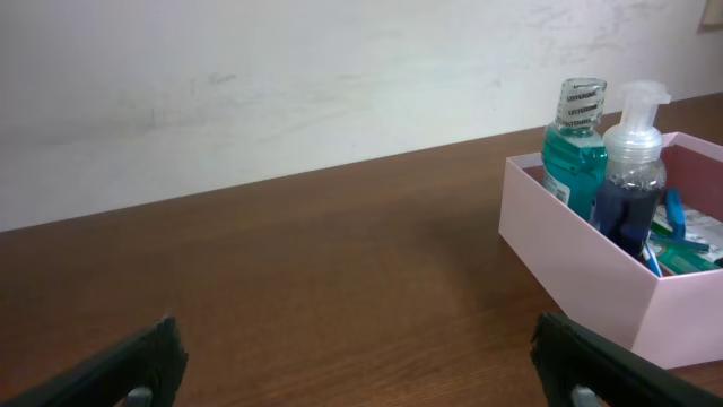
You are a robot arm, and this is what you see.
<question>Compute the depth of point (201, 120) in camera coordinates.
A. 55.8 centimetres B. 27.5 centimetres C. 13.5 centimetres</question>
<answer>A.</answer>
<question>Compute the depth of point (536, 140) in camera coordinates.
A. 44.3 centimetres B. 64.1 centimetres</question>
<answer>B.</answer>
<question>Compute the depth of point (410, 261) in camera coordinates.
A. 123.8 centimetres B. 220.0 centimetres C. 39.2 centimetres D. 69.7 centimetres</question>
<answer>C.</answer>
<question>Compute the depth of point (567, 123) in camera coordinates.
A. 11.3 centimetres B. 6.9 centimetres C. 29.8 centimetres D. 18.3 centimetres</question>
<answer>C.</answer>
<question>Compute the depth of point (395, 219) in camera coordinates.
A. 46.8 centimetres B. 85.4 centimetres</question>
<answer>A.</answer>
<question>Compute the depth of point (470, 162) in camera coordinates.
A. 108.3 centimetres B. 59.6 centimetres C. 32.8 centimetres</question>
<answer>B.</answer>
